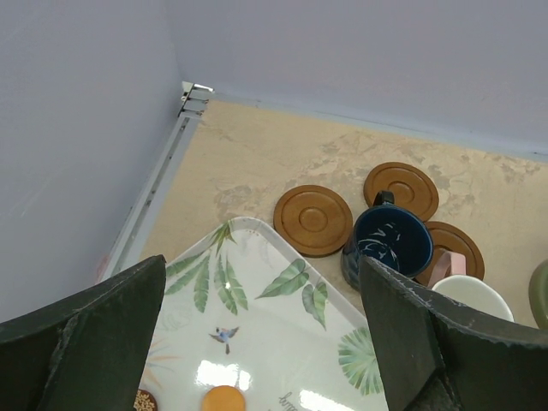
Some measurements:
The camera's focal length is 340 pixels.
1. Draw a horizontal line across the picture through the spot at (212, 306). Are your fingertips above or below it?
In the picture, the fingertips are above the spot at (212, 306).
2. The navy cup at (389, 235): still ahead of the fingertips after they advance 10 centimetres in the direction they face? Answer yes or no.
Yes.
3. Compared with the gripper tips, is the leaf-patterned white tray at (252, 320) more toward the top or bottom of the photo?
The leaf-patterned white tray at (252, 320) is closer to the bottom edge than the gripper tips.
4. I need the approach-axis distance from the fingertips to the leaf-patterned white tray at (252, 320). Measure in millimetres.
Looks like 81 millimetres.
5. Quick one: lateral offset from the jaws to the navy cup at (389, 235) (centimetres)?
Best guess: 14 centimetres right.
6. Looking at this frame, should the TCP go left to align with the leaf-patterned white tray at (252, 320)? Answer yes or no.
Yes.
